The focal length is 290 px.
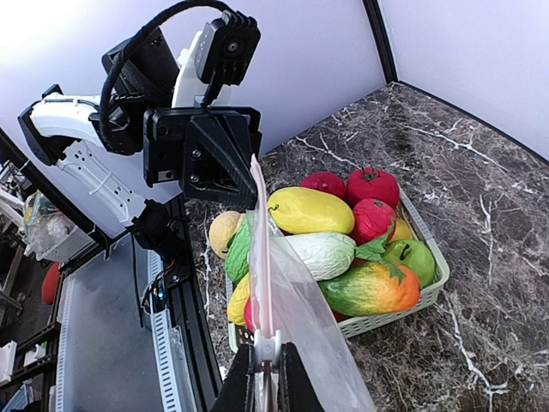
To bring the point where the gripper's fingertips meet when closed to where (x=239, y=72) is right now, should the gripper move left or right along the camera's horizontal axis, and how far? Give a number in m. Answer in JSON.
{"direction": "left", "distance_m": 0.020}

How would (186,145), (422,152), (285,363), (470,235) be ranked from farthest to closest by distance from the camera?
(422,152) → (470,235) → (186,145) → (285,363)

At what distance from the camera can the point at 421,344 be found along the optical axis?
12.82 inches

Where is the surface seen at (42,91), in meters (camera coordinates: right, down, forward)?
(-0.528, -0.271, 0.515)

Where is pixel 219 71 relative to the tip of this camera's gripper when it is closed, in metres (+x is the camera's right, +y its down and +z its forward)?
(-0.034, -0.146, 0.096)

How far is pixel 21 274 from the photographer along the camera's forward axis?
2.78 meters

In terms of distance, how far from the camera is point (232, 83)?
0.20 m

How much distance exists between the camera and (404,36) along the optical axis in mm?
628

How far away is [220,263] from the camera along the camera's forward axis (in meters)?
0.58

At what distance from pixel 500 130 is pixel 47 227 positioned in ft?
4.14

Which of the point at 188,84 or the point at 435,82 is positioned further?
the point at 435,82

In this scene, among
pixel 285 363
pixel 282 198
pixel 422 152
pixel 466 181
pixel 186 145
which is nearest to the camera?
pixel 285 363

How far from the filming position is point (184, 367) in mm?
446

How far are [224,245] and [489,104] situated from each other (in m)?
0.62

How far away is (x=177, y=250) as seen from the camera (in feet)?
2.08

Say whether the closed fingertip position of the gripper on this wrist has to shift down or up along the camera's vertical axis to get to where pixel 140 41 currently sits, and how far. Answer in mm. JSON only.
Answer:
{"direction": "up", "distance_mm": 147}

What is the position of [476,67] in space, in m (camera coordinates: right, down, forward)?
(0.445, -0.295, 0.464)

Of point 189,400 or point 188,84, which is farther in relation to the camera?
point 189,400

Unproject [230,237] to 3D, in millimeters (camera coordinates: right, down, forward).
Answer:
(-50, 42, 404)

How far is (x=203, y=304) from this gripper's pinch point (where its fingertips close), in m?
0.47

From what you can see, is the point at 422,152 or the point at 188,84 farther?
the point at 422,152

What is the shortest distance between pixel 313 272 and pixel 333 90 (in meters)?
0.63

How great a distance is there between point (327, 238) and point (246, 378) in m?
0.24

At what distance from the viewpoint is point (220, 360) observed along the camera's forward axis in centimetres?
43.4

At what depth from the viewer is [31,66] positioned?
0.47 meters

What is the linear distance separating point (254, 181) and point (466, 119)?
1.997 ft

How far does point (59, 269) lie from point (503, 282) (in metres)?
1.23
